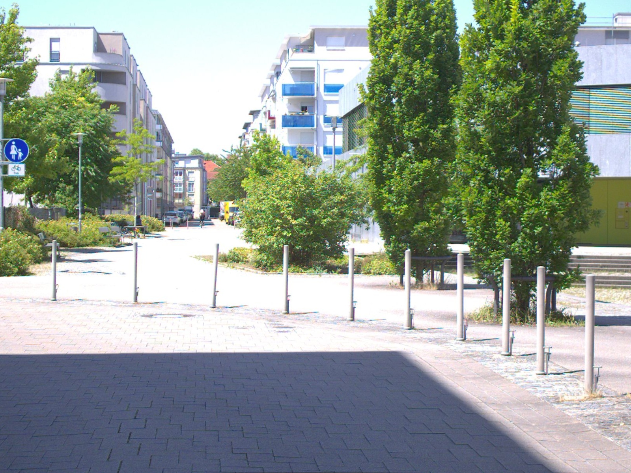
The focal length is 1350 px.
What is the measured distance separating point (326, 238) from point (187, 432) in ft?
80.4

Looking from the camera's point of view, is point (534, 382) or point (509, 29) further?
point (509, 29)

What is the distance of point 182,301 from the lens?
21613 mm

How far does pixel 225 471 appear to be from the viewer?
7.74 metres

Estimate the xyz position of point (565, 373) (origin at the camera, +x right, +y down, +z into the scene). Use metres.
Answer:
(2.33, 1.27, 12.64)

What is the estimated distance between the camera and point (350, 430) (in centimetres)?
928

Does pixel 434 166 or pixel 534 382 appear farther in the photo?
pixel 434 166

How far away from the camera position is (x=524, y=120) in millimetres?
17320

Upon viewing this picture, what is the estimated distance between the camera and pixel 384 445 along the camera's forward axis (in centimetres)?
875

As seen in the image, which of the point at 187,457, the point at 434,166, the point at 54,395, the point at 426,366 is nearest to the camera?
the point at 187,457

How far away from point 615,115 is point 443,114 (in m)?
31.1

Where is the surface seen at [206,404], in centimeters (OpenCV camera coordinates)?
(-83, 127, 1028)

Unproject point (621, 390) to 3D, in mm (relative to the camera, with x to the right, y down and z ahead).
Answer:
(2593, 1293, 11479)

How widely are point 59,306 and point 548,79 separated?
8.20 metres

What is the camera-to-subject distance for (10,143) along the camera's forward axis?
131 ft

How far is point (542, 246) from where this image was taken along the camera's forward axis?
1736 centimetres

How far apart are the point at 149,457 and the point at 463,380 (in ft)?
15.6

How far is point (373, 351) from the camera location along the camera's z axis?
47.5ft

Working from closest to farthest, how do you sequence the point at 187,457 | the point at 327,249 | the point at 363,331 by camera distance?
1. the point at 187,457
2. the point at 363,331
3. the point at 327,249

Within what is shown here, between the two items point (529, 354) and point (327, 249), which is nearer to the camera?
point (529, 354)

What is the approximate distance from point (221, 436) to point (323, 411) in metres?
1.43

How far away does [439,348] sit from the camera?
48.5ft

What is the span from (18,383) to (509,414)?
435 centimetres
